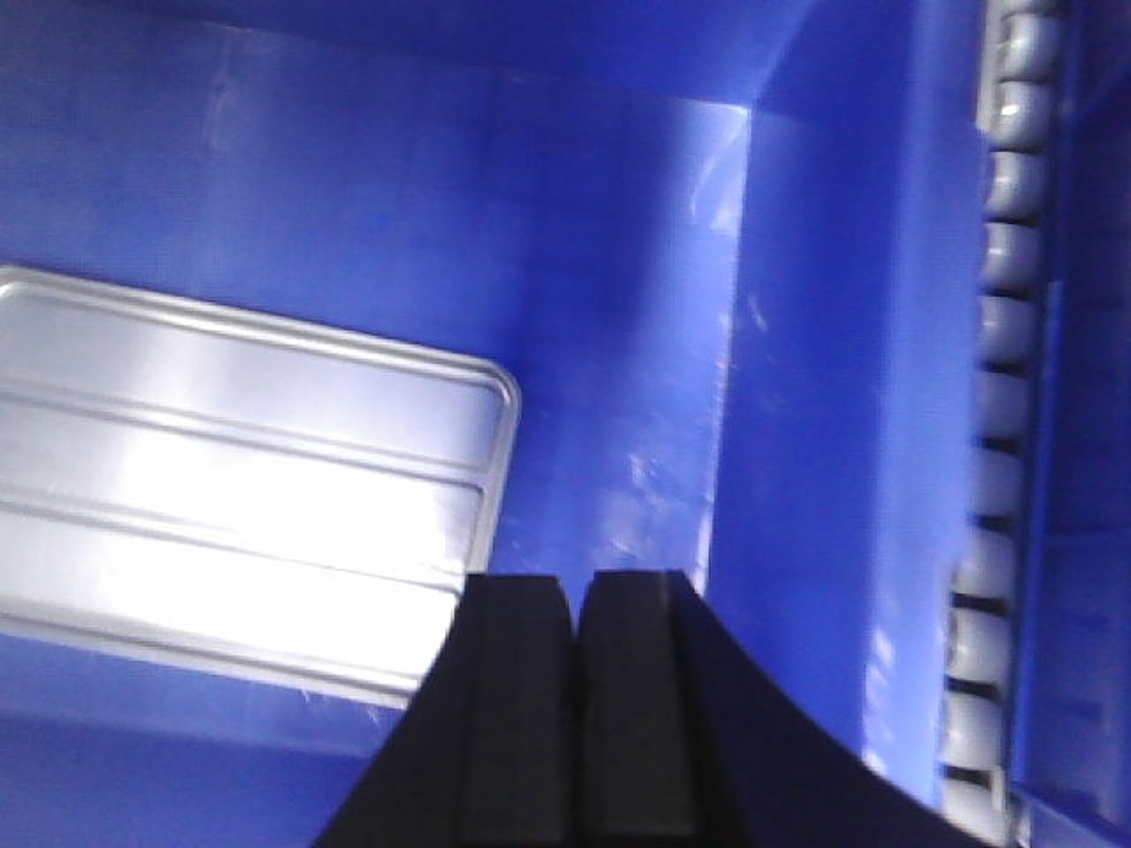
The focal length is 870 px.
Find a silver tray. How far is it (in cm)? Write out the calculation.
Location: (244, 493)
Edges: (196, 666), (264, 317)
Size in pixels = sqrt((264 - 196)^2 + (666 - 317)^2) = 356 px
Actual size: about 14.3 cm
Depth = focal length * actual size / size in pixels = 870 * 14.3 / 356 = 34.9 cm
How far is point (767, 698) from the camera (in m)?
0.08
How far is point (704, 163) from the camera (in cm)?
39.6
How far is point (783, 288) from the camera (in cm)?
33.0
